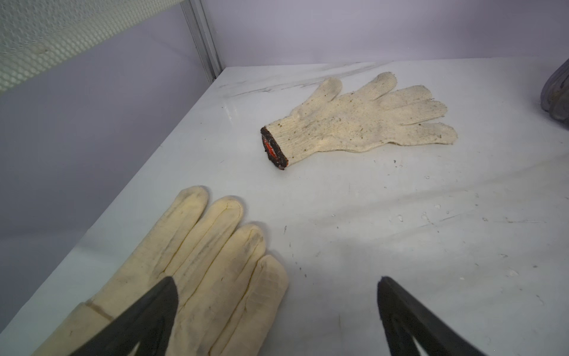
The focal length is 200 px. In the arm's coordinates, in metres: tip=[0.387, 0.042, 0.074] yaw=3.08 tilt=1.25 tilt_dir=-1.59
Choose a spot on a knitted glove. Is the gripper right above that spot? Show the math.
Knitted glove: pixel (363, 122)
Spot straight below the gripper: (291, 317)
Gap right in the image ≈ 0.096 m
Gap up in the image ≈ 0.178 m
Image right, in the arm's axes = (cos(yaw), sin(yaw)) = (cos(3.08), sin(3.08)) = (-0.998, 0.062)
Image up, in the arm's axes = (-sin(yaw), cos(yaw)) = (-0.062, -0.998)
Move = gap right × image right + gap up × image up = 0.096 × (-0.998, 0.062) + 0.178 × (-0.062, -0.998) = (-0.107, -0.172) m
Target = tip + move = (0.387, 0.042) + (-0.107, -0.172) = (0.280, -0.130) m
Distance to move = √((-0.107)² + (-0.172)²) = 0.203 m
Lined up (within 0.02 m)? 0.203 ≥ 0.02, so no
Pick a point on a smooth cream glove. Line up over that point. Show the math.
Smooth cream glove: pixel (200, 262)
Spot straight below the gripper: (291, 317)
Gap right in the image ≈ -0.070 m
Gap up in the image ≈ 0.035 m
Image right, in the arm's axes = (cos(yaw), sin(yaw)) = (cos(3.08), sin(3.08)) = (-0.998, 0.062)
Image up, in the arm's axes = (-sin(yaw), cos(yaw)) = (-0.062, -0.998)
Move = gap right × image right + gap up × image up = -0.070 × (-0.998, 0.062) + 0.035 × (-0.062, -0.998) = (0.068, -0.039) m
Target = tip + move = (0.387, 0.042) + (0.068, -0.039) = (0.455, 0.003) m
Distance to move = √(0.068² + (-0.039)²) = 0.078 m
Already lined up (within 0.02 m)? 0.078 ≥ 0.02, so no
